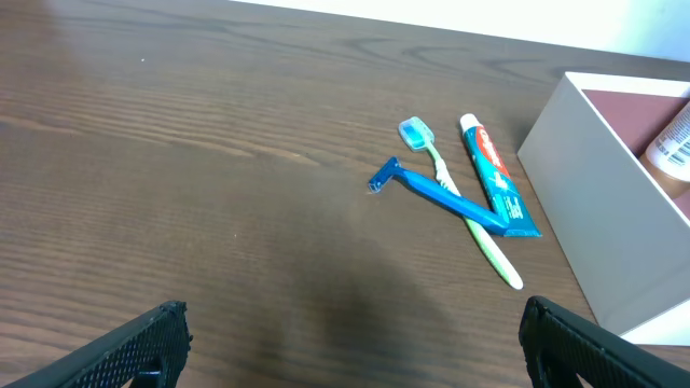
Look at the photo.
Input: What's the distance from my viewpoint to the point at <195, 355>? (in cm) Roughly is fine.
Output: 20 cm.
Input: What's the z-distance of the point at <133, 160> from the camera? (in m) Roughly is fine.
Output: 0.30 m.
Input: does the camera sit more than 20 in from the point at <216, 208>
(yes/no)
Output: No.
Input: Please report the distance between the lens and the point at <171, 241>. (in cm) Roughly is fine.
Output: 25 cm.
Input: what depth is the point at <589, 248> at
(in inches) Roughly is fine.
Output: 10 in.
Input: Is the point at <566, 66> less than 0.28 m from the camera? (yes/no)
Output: No.
